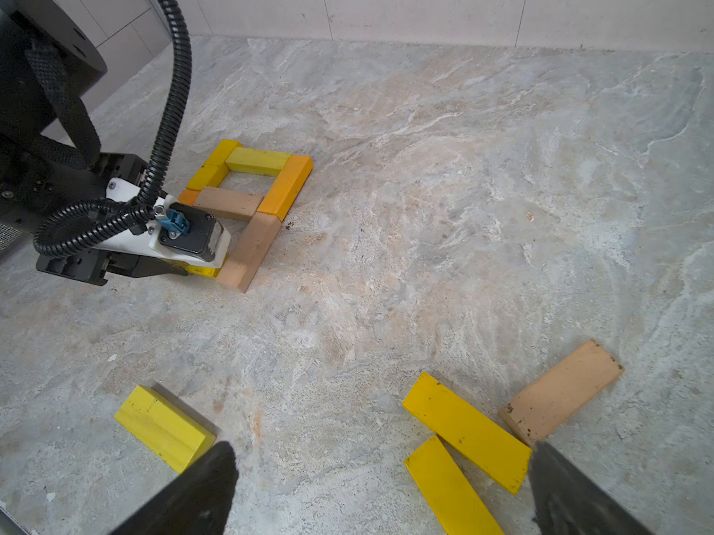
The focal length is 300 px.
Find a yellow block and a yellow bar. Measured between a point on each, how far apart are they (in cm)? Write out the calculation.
Yellow block: pixel (448, 415), depth ≈ 22.3 cm
Yellow bar: pixel (177, 439), depth ≈ 24.1 cm
Gap in the image plane ≈ 21.5 cm
Depth gap = 24.1 − 22.3 = 1.8 cm
Total distance = √(gap in the image plane² + depth gap²) = √(21.5² + 1.8²) = 21.6 cm
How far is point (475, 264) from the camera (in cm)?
29.0
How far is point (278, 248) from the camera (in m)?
0.34
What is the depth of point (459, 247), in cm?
30.1
